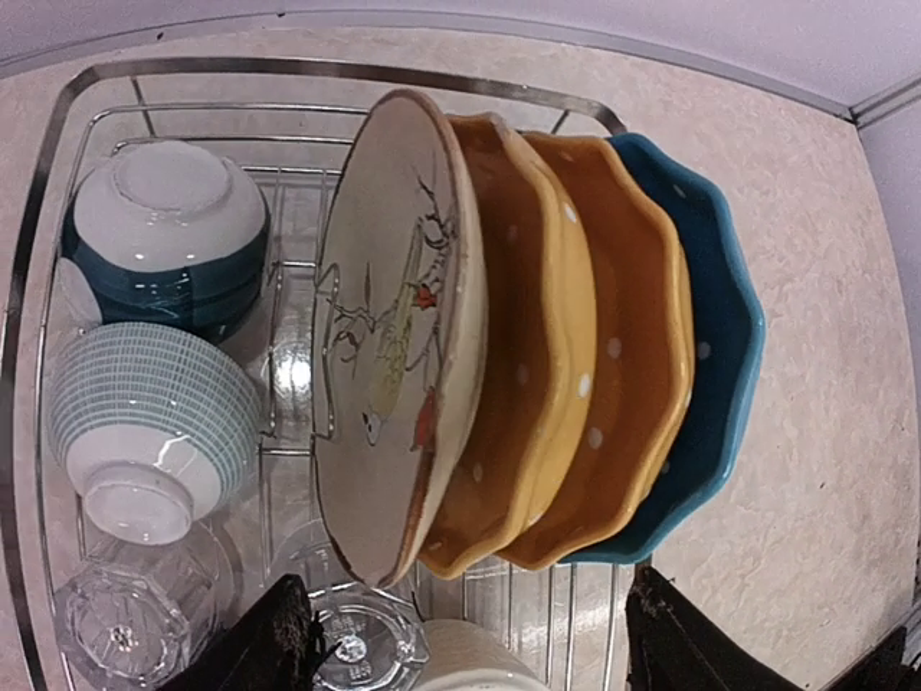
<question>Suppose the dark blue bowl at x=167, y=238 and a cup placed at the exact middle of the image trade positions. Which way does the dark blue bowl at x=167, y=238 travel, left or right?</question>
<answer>right</answer>
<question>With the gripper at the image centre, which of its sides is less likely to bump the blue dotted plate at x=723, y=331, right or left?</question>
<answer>left</answer>
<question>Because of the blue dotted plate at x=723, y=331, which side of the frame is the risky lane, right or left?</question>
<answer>right</answer>
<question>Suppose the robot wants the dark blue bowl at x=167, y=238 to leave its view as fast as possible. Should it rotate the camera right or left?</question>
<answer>right</answer>
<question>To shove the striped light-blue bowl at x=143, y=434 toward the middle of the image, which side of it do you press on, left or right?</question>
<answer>left</answer>
